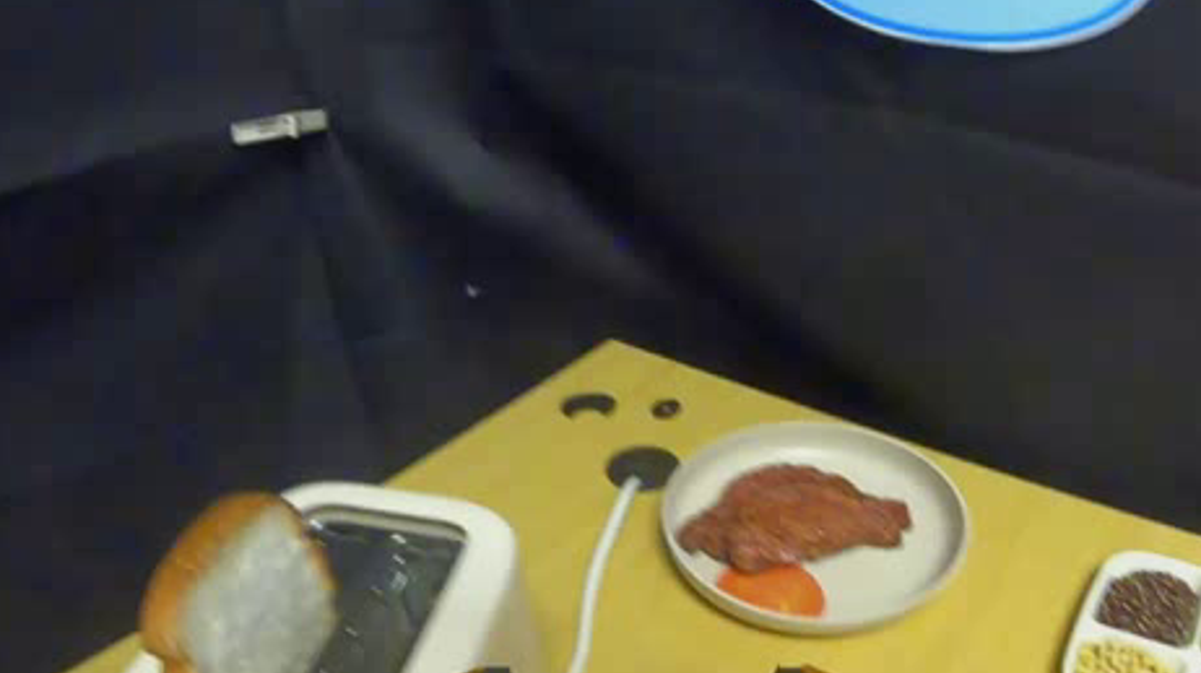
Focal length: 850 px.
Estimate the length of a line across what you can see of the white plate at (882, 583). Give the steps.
Real span: about 20.5 cm
Opposite edges: (661, 527), (968, 527)
Apparent span = 968 - 661 = 307 px
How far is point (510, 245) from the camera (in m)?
0.896
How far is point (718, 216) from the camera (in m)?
0.722
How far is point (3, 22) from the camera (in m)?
0.547
